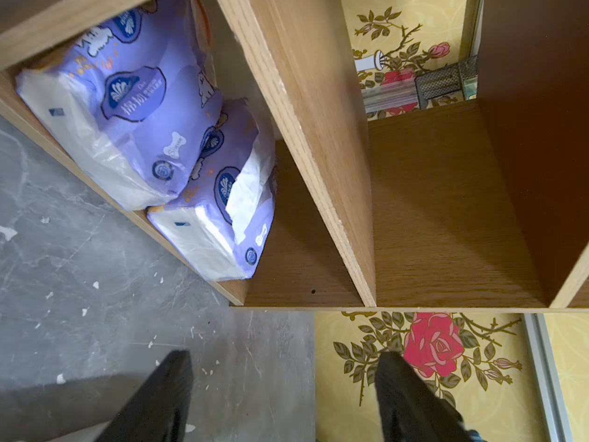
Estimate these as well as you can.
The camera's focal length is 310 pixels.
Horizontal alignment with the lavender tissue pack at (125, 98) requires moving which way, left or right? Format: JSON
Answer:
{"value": "left"}
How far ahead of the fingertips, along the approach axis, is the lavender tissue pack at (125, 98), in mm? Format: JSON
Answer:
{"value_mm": 131}
